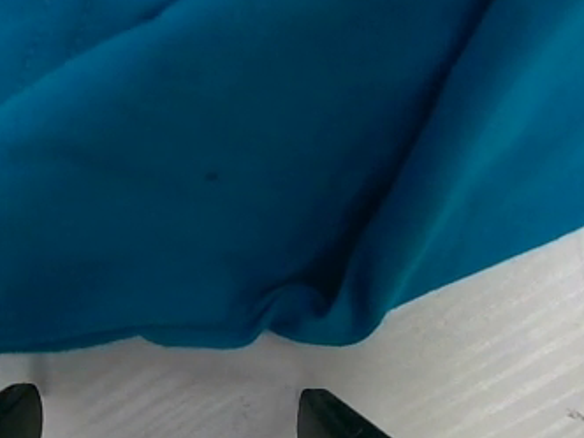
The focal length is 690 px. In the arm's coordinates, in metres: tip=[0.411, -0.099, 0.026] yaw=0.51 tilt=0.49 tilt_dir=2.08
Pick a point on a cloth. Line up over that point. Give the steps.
Cloth: at (222, 116)
Spot straight below the gripper: (168, 393)
Gap right in the image ≈ 0.011 m
Gap up in the image ≈ 0.060 m
Image right, in the arm's axes = (cos(yaw), sin(yaw)) = (cos(0.51), sin(0.51)) = (0.873, 0.488)
Image up, in the arm's axes = (-sin(yaw), cos(yaw)) = (-0.488, 0.873)
Move = gap right × image right + gap up × image up = 0.011 × (0.873, 0.488) + 0.060 × (-0.488, 0.873) = (-0.020, 0.058) m
Goal = tip + move = (0.411, -0.099) + (-0.020, 0.058) = (0.391, -0.041) m
Distance to move = √((-0.020)² + 0.058²) = 0.061 m
Lined up before the move (within 0.02 m)? 0.061 ≥ 0.02, so no
